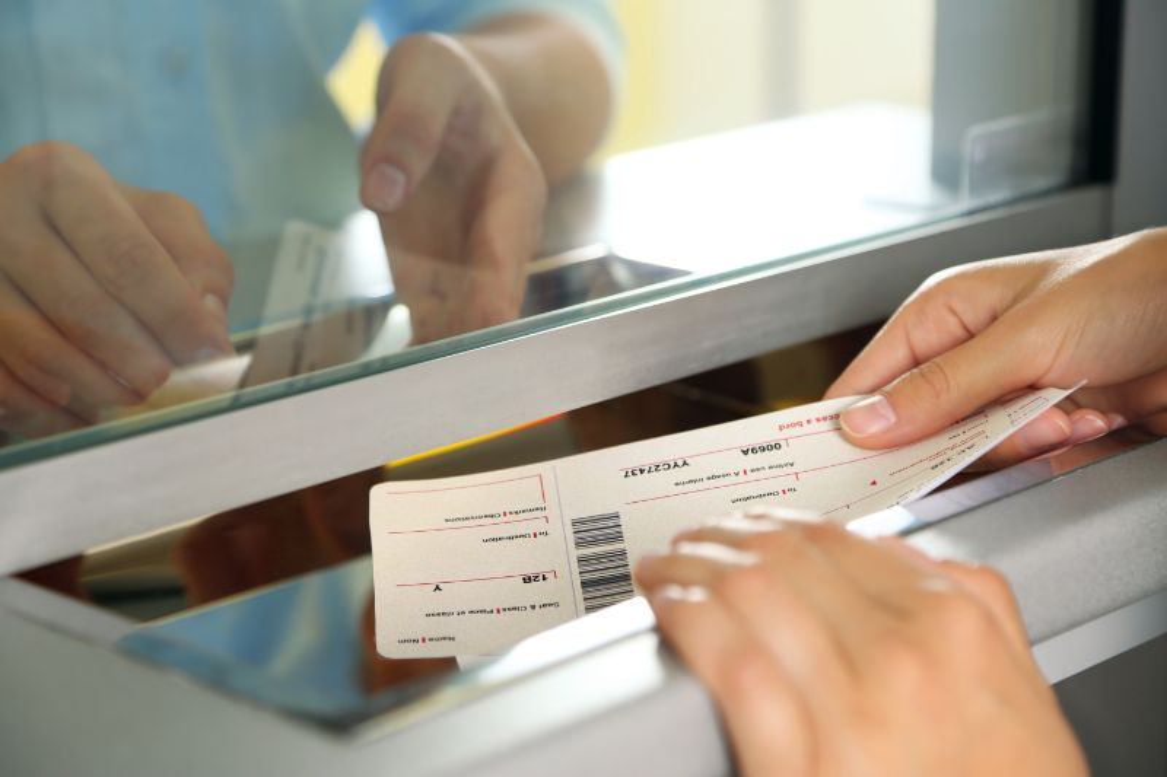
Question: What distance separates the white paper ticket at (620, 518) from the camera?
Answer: 19.5 inches

